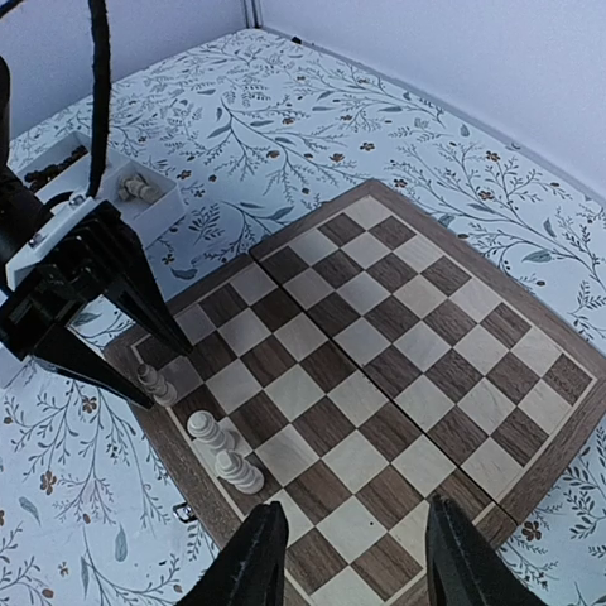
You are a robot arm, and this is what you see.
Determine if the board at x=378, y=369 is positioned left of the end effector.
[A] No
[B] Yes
[A]

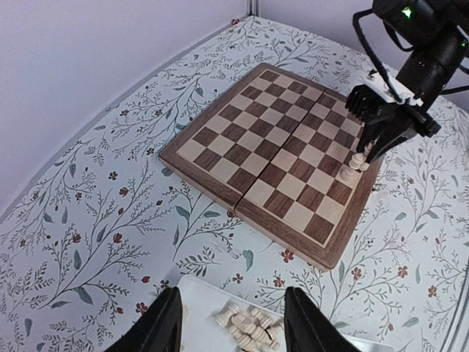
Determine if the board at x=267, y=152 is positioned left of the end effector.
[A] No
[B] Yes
[A]

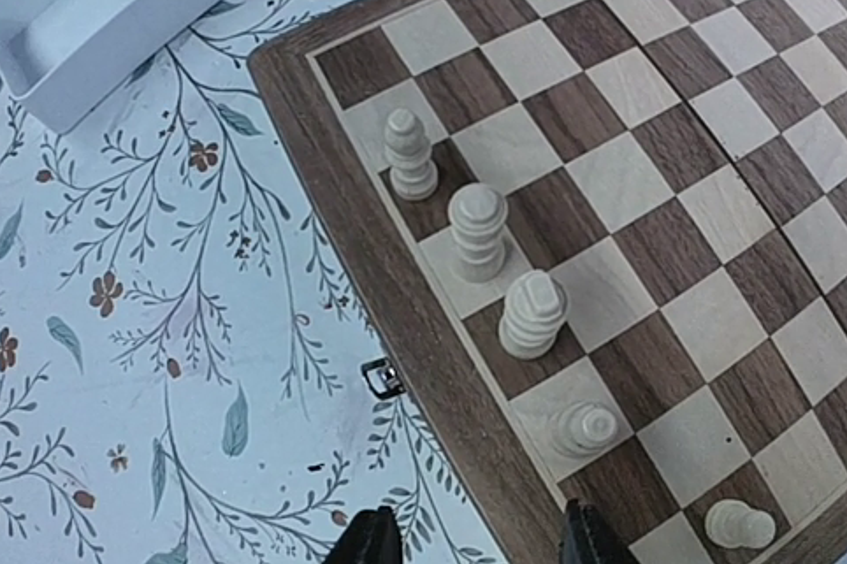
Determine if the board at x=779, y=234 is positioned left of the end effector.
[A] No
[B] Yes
[A]

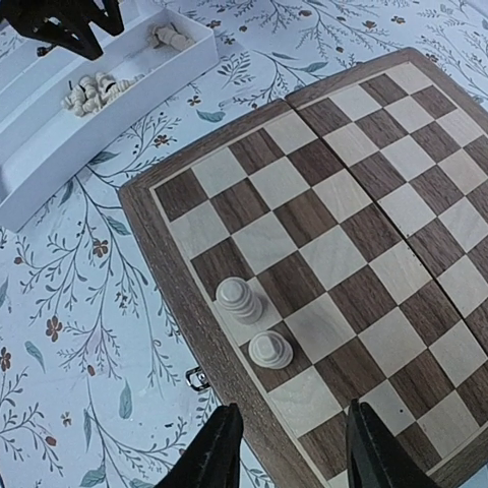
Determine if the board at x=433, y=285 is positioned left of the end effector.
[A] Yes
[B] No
[B]

